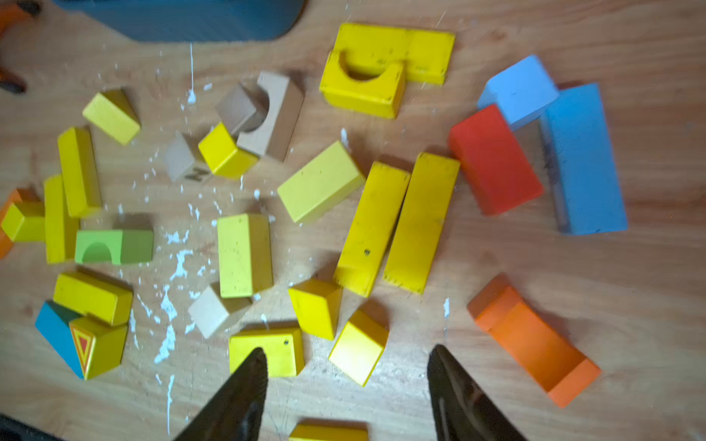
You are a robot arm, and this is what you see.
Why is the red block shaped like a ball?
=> It isn't; it's a rectangular block.
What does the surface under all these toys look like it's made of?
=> Wood, with worn pale patches.
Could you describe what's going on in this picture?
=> Many toy blocks are scattered across a worn brown surface, most of them yellow, with some blue, red, orange, green and grey ones. They come in different shapes, including long bars and pieces with curved cutouts. Two dark gripper fingers reach in from the bottom edge, and part of a large dark blue object shows at the top.
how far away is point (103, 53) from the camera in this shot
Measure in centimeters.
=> Approx. 29.8 centimeters.
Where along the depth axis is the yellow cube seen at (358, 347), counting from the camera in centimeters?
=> Approx. 17.4 centimeters.
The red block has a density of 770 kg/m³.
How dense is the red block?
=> The red block has a density of 770 kg/m³.
